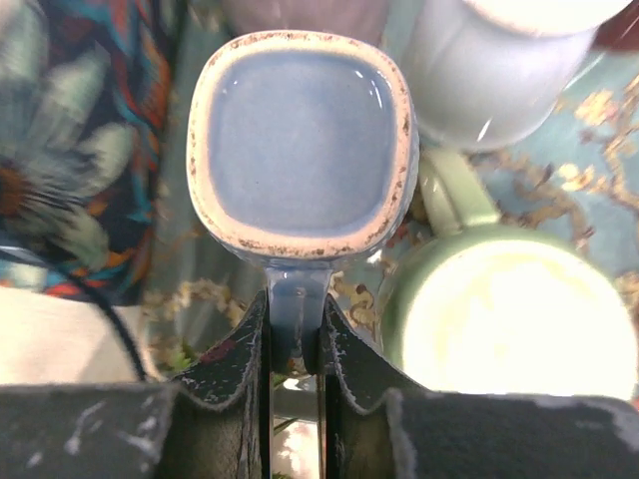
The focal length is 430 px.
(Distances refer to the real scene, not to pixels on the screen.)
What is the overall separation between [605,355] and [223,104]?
13.6 centimetres

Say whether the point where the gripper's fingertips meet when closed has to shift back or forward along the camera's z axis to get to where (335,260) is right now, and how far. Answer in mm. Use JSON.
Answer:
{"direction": "back", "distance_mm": 48}

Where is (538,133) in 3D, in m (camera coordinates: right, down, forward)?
(0.116, -0.056, 0.231)

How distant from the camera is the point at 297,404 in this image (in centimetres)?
23.1

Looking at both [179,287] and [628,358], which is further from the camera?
[179,287]

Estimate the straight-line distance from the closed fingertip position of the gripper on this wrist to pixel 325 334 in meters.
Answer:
0.05

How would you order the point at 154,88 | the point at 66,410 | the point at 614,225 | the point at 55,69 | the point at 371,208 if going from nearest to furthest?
the point at 66,410
the point at 371,208
the point at 55,69
the point at 154,88
the point at 614,225

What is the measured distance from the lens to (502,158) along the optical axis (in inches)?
9.11

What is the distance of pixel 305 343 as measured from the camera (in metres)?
0.12

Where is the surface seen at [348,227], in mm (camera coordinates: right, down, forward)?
(6, -3, 96)

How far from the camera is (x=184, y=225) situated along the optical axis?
25.0 centimetres

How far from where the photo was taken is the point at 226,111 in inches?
3.76

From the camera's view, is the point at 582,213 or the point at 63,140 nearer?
the point at 63,140

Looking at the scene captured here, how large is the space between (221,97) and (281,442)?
7.81 inches

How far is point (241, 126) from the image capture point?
0.315 feet

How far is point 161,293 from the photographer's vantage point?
24.1cm

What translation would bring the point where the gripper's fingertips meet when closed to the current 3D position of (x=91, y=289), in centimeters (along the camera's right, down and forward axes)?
(-8.5, -0.1, 2.3)

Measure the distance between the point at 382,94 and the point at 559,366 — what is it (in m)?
0.10

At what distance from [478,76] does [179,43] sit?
0.17 metres

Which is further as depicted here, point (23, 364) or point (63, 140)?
point (23, 364)

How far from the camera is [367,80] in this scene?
0.10 m

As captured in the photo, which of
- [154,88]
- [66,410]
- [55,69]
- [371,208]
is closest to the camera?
[66,410]

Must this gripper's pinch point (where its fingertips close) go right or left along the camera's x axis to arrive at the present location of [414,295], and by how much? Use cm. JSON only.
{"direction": "right", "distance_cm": 3.9}

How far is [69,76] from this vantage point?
127 millimetres

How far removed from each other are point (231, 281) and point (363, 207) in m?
0.16

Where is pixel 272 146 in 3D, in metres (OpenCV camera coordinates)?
(-0.011, -0.021, 0.096)

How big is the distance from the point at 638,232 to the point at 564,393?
0.13 m
